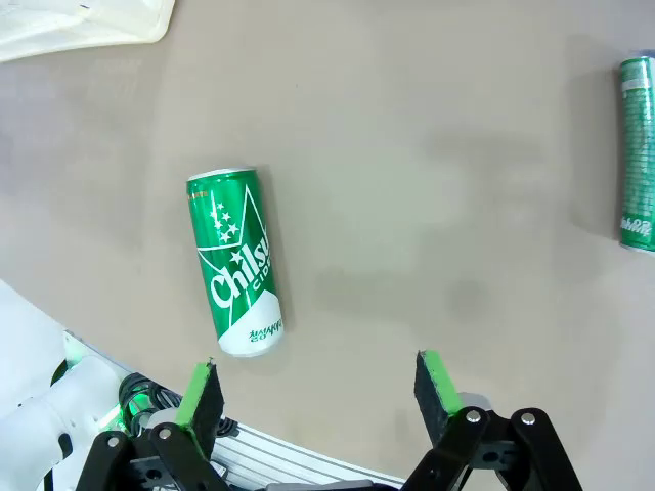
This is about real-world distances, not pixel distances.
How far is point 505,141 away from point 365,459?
0.29 meters

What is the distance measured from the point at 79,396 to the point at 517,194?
2.159 feet

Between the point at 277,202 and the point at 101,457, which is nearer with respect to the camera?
the point at 101,457

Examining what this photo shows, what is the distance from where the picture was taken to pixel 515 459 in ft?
0.28

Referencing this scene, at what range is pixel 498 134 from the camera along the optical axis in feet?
0.73

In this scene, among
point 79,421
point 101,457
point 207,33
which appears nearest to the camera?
point 101,457

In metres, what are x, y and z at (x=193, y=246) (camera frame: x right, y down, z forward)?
(-0.107, -0.006, 0.282)

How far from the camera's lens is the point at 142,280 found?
0.982 feet

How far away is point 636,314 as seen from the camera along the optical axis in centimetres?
22.6

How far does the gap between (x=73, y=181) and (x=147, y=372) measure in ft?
0.67

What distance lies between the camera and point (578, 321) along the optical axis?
23.8 centimetres

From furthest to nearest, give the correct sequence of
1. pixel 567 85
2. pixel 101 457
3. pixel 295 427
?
pixel 295 427, pixel 567 85, pixel 101 457

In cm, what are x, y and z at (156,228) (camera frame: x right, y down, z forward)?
(-14.4, -2.0, 28.6)

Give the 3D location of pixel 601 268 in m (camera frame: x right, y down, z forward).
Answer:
(0.209, 0.012, 0.226)

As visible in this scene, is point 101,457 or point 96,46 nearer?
point 101,457

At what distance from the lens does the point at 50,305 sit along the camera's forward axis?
0.34m

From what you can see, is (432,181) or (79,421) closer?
(432,181)

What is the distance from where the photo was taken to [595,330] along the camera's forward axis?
23.7 centimetres

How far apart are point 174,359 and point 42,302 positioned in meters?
0.20

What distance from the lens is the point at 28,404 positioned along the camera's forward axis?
1.336 ft

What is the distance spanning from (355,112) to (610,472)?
0.44 metres

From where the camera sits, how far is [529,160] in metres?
0.22

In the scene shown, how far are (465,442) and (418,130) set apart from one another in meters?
0.20
